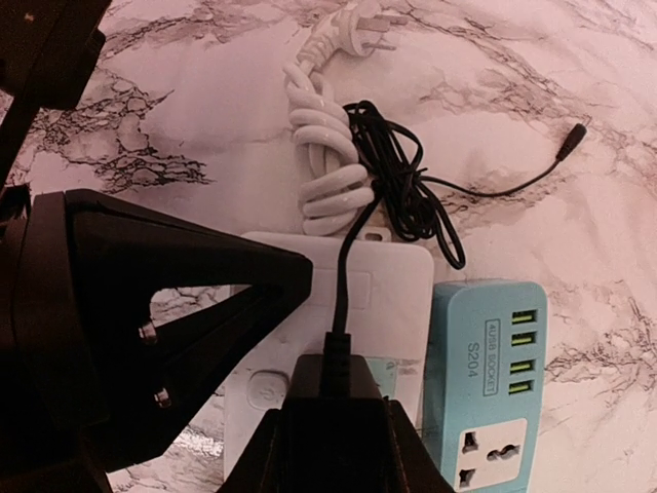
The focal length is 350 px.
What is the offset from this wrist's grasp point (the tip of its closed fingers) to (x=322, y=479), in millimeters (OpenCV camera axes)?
(-1, 2, -25)

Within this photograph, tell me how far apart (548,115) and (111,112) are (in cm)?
25.1

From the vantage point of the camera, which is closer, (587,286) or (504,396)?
(504,396)

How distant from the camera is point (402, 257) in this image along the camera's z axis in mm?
131

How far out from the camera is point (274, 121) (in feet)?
0.55

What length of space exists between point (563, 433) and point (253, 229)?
0.21 m

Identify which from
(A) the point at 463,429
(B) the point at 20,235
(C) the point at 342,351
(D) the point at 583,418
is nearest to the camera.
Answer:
(B) the point at 20,235

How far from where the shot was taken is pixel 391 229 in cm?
15.9

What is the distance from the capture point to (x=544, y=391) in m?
0.16

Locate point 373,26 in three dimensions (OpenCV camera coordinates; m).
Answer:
(0.029, -0.121, 0.171)

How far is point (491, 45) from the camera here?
17.1cm

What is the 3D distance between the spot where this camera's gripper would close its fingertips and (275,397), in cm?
3.9

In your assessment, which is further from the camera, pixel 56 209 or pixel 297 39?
pixel 297 39

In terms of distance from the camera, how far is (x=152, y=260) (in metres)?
0.07

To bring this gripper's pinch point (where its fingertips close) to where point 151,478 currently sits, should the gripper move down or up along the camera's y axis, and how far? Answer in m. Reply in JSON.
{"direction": "down", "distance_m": 0.079}

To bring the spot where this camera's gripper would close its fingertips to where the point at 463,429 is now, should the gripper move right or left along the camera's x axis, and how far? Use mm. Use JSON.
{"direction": "right", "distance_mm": 59}

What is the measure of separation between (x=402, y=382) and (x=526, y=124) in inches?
5.93

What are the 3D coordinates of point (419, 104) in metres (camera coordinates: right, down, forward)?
(0.051, -0.071, 0.168)

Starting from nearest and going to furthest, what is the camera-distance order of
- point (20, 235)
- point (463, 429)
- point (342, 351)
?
point (20, 235) → point (342, 351) → point (463, 429)

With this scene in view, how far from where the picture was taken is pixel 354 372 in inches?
3.76

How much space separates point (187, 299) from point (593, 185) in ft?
0.77

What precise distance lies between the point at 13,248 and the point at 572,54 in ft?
0.93

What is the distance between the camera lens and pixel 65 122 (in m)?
0.17

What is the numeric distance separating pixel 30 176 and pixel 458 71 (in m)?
0.26

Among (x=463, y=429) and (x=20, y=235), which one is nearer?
(x=20, y=235)

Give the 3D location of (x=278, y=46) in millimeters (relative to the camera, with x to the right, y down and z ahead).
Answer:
(-22, -106, 170)

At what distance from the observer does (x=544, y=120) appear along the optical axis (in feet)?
0.55
